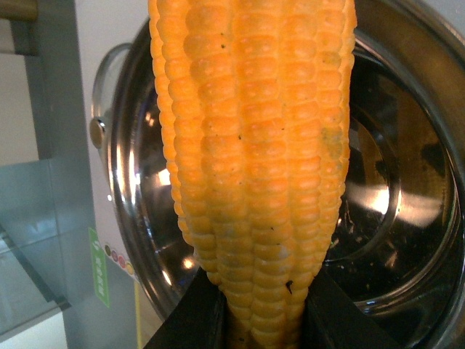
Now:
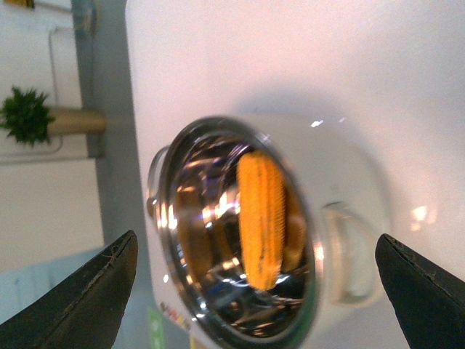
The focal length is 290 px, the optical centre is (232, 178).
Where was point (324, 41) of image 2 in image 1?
out of view
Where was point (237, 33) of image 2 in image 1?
out of view
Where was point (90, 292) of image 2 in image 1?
on the gripper
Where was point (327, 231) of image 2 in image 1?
out of view
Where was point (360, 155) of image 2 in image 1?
out of view
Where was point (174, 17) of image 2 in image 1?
out of view
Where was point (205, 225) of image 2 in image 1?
hidden
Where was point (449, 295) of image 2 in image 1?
on the gripper
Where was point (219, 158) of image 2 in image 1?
hidden
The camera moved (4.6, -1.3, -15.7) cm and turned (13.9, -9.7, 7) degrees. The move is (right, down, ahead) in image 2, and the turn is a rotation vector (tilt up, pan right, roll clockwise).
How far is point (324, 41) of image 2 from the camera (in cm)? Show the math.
Same point in image 1: out of view, so can't triangulate
Depth by eye ≈ 34.7 cm
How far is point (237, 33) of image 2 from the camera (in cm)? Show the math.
Same point in image 1: out of view, so can't triangulate
Depth by eye ≈ 45.0 cm
